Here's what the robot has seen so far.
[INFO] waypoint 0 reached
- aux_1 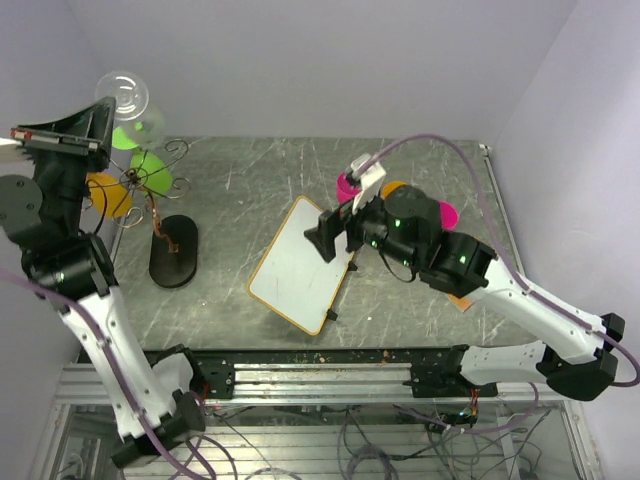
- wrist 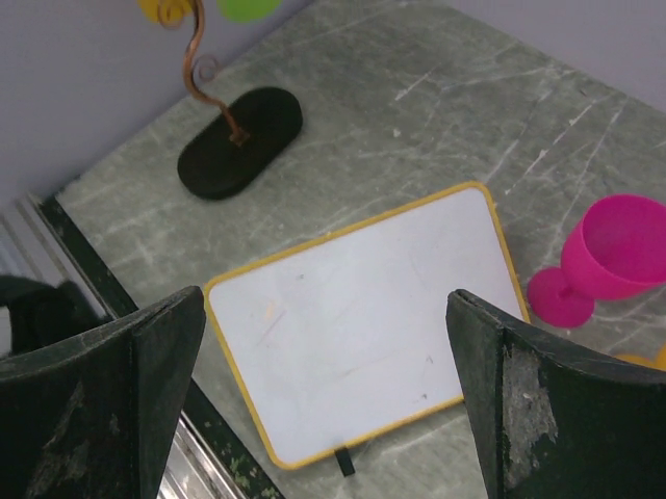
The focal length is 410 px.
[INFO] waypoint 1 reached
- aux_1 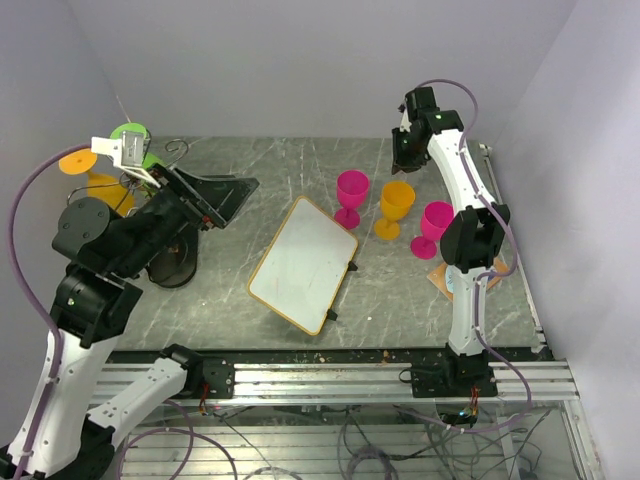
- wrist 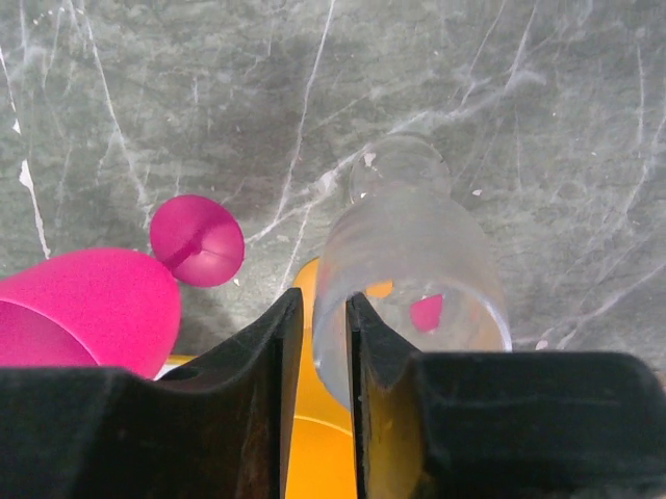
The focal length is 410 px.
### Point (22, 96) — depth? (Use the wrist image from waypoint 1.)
About 11 inches

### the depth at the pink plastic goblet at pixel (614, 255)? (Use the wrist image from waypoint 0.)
About 15 inches

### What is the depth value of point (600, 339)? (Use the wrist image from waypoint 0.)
About 18 inches

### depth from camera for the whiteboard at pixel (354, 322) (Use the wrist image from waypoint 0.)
About 16 inches

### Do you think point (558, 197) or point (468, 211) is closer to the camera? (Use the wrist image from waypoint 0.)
Point (468, 211)

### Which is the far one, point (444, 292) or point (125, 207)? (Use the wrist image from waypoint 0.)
Point (125, 207)

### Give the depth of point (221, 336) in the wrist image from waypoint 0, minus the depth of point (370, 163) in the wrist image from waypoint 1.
4 inches

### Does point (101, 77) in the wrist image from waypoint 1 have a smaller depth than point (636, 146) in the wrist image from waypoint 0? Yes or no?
Yes

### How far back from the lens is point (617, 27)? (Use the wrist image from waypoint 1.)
About 9 inches

